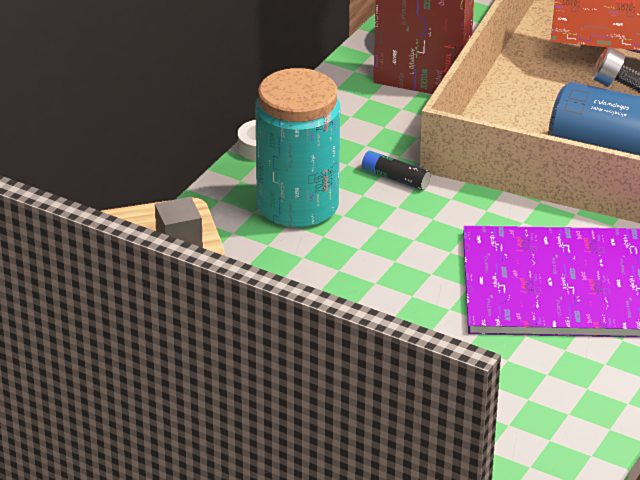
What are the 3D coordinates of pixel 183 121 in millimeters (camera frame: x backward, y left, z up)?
(-2834, 174, 151)

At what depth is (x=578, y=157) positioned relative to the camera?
219.5 cm

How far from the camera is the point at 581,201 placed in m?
2.224

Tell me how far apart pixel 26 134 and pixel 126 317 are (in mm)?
927

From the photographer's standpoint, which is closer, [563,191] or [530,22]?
[563,191]

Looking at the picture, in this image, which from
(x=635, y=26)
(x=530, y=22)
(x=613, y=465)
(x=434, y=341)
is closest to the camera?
(x=434, y=341)

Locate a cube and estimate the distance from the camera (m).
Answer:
(180, 220), 1.966 m

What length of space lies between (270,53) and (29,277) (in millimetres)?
1380

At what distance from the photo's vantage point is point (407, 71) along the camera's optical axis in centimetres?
239.0

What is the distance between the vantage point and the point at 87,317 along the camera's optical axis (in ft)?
5.389

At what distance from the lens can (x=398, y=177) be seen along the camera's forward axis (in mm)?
2254

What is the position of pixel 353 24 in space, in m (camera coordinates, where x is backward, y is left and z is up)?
(-4.109, -0.062, 0.399)

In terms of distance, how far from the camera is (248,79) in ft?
9.713

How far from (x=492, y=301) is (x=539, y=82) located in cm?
40.1

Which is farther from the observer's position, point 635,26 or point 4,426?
point 635,26

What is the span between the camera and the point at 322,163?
84.97 inches

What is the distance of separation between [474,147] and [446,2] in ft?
0.589

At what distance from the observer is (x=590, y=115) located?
223.9cm
